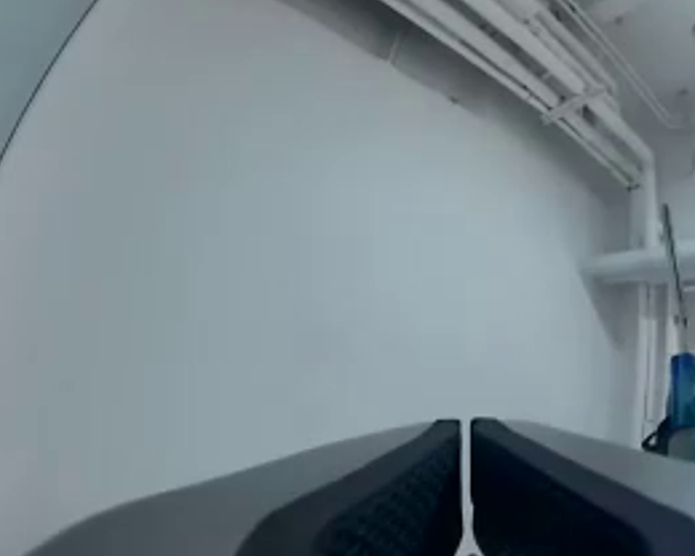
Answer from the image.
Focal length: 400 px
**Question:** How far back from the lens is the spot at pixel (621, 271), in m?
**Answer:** About 1.95 meters.

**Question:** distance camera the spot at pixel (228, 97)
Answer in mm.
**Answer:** About 1462 millimeters.

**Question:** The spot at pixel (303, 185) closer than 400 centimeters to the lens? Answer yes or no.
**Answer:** Yes.

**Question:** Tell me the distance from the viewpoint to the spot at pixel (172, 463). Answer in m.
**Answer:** About 1.28 meters.

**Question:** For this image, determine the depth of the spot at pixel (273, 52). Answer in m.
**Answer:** About 1.55 meters.

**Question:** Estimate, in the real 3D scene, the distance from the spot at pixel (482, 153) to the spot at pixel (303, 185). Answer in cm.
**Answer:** About 99 centimeters.

